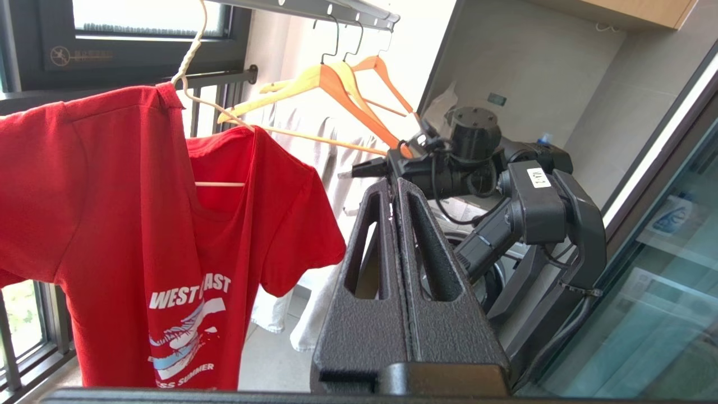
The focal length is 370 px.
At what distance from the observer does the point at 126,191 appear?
40.3 centimetres

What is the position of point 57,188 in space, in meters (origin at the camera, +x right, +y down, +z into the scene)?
(-0.292, -0.019, 0.355)

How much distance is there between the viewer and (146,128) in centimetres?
38.3

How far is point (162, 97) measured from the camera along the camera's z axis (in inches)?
15.31

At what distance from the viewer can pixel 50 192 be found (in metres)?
0.353

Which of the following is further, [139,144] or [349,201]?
[349,201]

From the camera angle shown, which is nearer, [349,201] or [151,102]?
[151,102]

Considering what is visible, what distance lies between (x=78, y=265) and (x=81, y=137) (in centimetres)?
13.7

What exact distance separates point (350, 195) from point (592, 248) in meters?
0.826

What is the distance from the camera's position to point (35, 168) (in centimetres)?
34.1

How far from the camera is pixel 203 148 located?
0.460 metres

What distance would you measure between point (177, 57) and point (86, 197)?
31.05 inches

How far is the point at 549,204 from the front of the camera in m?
0.194

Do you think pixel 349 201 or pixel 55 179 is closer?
pixel 55 179

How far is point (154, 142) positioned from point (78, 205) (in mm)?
98

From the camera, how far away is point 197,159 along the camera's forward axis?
1.480 feet

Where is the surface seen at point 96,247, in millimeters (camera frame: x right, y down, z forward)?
(-283, 43, 395)
